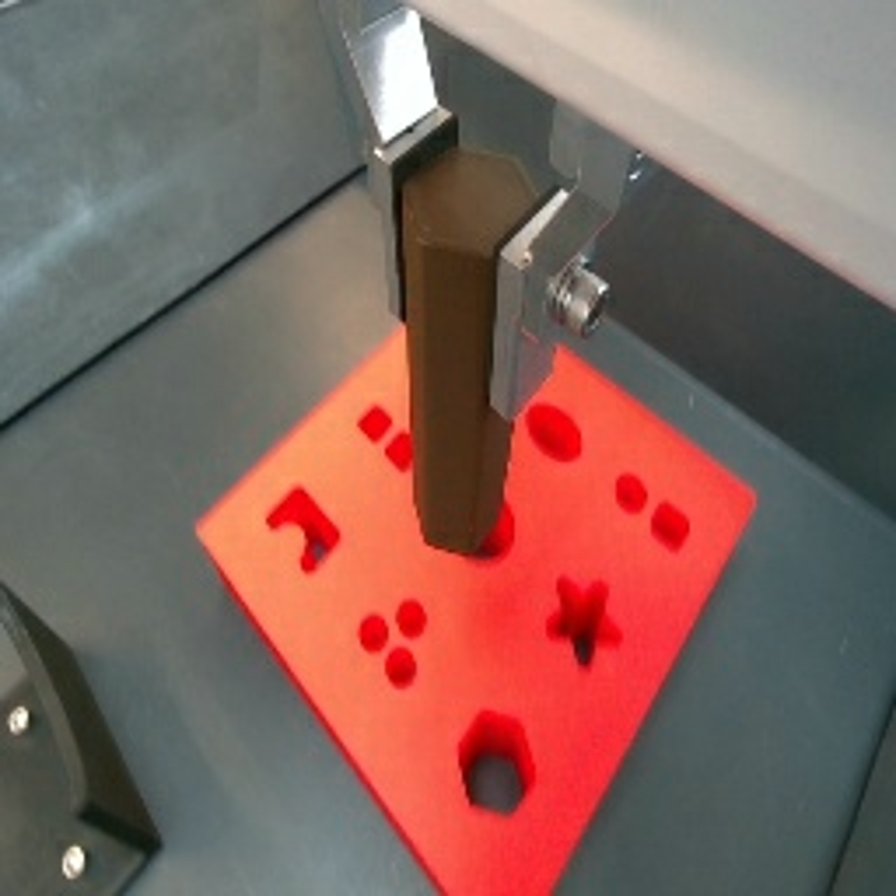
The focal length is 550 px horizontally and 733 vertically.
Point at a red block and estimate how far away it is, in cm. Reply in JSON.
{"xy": [544, 659], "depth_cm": 26.7}
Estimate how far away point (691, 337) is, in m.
0.403
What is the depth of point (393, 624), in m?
0.277
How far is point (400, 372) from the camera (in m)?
0.358
